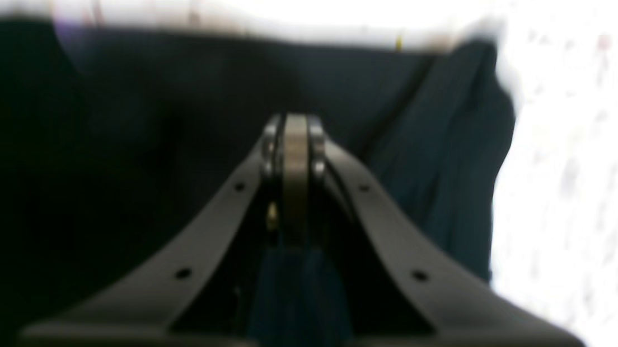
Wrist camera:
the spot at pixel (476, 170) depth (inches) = 7.2
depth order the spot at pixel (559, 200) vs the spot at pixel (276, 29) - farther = spot at pixel (559, 200)
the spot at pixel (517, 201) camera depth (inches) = 7.8
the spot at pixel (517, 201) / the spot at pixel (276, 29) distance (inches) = 7.2
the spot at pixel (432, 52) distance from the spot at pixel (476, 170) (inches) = 2.9
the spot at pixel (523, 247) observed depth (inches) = 8.0
